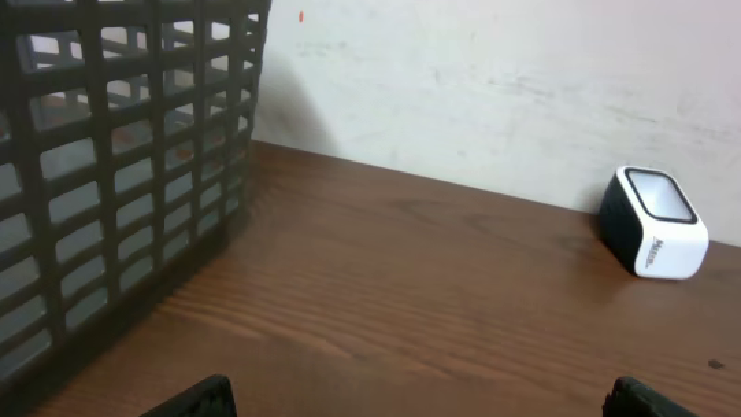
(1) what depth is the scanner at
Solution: 47.6 centimetres
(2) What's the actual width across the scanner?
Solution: 14.2 centimetres
